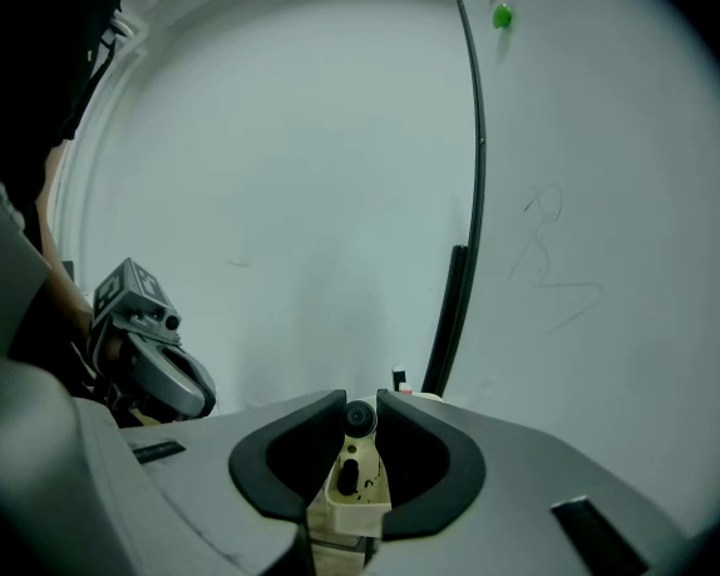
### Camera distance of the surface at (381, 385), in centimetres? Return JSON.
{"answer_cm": 66.0}

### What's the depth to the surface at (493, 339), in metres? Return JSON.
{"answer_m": 0.114}

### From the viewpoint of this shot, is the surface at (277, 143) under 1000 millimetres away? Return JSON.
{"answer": true}

